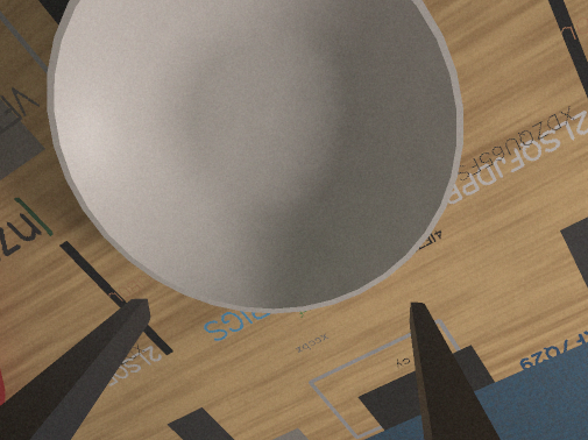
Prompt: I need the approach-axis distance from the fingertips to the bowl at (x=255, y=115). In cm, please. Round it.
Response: approx. 15 centimeters

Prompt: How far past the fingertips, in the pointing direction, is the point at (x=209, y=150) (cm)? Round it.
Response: approx. 15 centimeters

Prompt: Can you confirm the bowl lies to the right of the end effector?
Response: no

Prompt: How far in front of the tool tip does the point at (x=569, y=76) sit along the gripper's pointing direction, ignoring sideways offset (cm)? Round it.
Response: approx. 15 centimeters

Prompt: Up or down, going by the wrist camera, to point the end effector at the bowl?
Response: up

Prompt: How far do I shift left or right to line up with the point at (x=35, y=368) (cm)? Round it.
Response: left 19 centimeters

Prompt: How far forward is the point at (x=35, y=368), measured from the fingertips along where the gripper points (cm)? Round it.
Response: approx. 15 centimeters

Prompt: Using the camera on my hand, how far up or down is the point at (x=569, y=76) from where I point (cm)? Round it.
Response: up 3 centimeters

